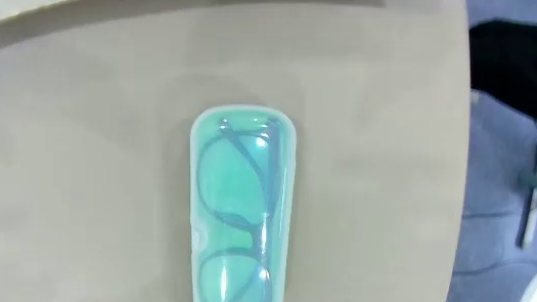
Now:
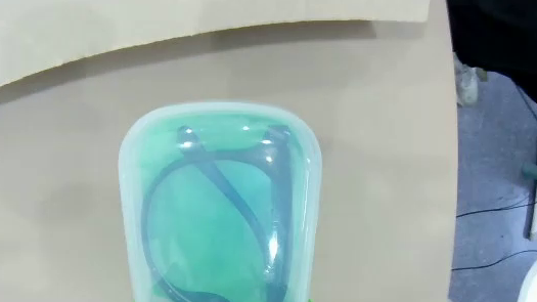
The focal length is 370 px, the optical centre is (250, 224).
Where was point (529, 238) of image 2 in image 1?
[521, 247]
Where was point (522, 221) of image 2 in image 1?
[515, 229]
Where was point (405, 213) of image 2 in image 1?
[407, 207]
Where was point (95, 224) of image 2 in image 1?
[55, 198]
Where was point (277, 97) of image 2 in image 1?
[270, 63]
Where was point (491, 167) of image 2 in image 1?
[487, 172]
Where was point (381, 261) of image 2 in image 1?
[376, 259]
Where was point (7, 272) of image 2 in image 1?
out of view
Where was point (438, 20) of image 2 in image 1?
out of view
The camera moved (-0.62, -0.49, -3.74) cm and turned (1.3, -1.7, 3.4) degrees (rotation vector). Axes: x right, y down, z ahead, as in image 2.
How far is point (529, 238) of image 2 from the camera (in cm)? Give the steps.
In image 1: (521, 247)
Lens distortion: too large to triangulate
Depth by eye ~ 144.6 cm
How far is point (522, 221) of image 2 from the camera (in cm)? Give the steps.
In image 1: (515, 229)
Lens distortion: too large to triangulate
Depth by eye ~ 141.3 cm
